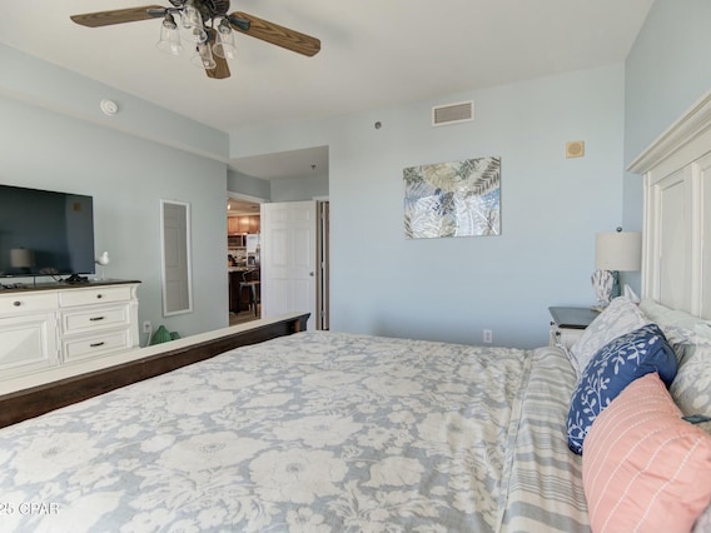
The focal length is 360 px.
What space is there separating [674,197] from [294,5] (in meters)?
2.26

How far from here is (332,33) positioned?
7.93 feet

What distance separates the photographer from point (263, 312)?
560 cm

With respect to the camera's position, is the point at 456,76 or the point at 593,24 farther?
the point at 456,76

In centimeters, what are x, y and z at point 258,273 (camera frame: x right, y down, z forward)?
(-213, 15, 802)

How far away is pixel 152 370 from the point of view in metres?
1.70

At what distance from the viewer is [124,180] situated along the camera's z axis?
3.59 metres

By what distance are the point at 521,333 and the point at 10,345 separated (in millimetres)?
3786

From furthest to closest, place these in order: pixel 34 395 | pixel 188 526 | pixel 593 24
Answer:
pixel 593 24 > pixel 34 395 > pixel 188 526

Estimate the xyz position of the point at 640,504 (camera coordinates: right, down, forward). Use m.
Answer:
(0.46, 0.38, 0.56)

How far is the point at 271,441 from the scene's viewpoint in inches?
39.4

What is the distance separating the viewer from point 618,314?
147 centimetres

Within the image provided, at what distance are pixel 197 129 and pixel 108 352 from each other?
244cm

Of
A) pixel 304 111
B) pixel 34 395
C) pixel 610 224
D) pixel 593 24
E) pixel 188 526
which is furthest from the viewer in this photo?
pixel 304 111

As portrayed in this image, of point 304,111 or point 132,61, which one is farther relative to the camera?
point 304,111

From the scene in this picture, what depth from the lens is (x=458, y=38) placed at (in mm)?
2442

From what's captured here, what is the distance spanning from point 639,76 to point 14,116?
179 inches

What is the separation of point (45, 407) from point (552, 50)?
11.6 feet

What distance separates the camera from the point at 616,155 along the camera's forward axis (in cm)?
276

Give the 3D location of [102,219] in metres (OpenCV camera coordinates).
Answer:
(-2.34, -0.44, 3.42)

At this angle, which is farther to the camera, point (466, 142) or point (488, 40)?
point (466, 142)

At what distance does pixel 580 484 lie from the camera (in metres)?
0.78

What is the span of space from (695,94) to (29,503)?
8.38ft
